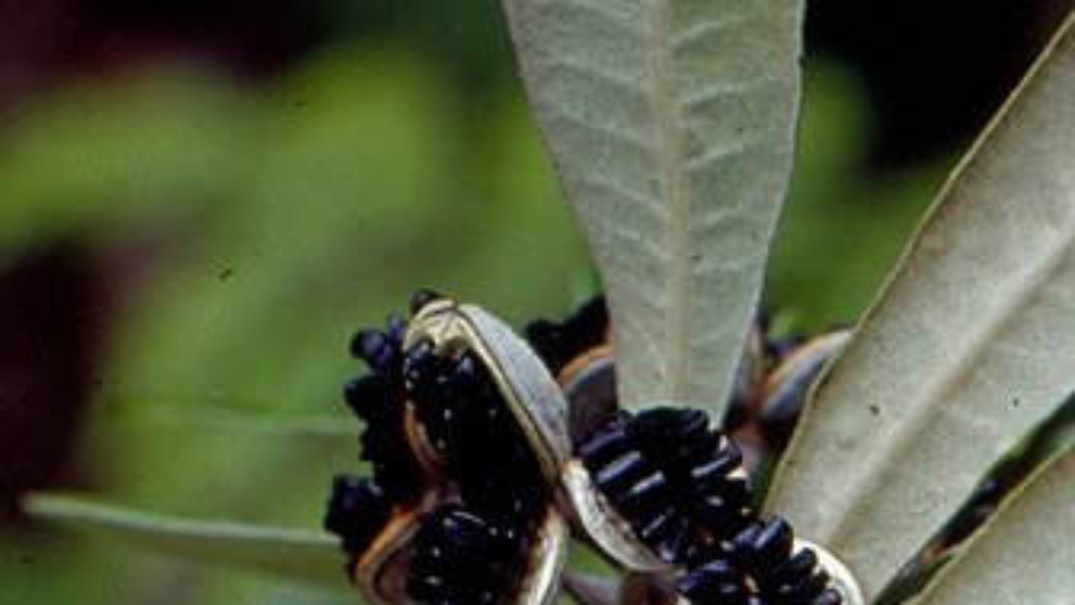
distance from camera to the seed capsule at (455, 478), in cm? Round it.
About 33 centimeters.

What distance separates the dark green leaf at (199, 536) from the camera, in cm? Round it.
About 37 centimeters.

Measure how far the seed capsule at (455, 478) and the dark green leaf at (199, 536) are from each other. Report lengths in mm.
About 51 millimeters.

